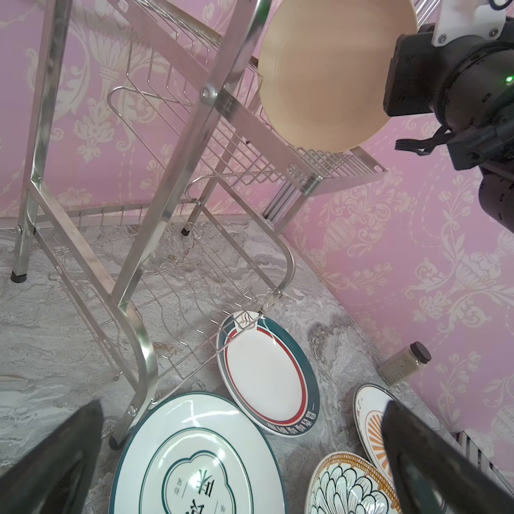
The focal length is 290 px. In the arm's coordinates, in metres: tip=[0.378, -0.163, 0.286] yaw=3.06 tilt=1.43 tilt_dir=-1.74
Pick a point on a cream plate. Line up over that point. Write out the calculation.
Cream plate: pixel (198, 463)
Going straight down, the gripper lands: below the image
Offset right in the image ≈ 0.108 m
Offset up in the image ≈ 0.093 m
Image right, in the arm's axes = (cos(yaw), sin(yaw)) = (cos(3.06), sin(3.06)) = (-0.997, 0.082)
Image up, in the arm's axes = (-sin(yaw), cos(yaw)) = (-0.082, -0.997)
Move = offset right * image right + offset up * image up = 0.108 * (-0.997, 0.082) + 0.093 * (-0.082, -0.997) = (-0.115, -0.084) m
Goal = tip + move = (0.378, -0.163) + (-0.115, -0.084) = (0.263, -0.247) m
Distance to move = sqrt((-0.115)^2 + (-0.084)^2) = 0.142 m
Lined up to begin with (within 0.02 m)? 0.142 >= 0.02, so no
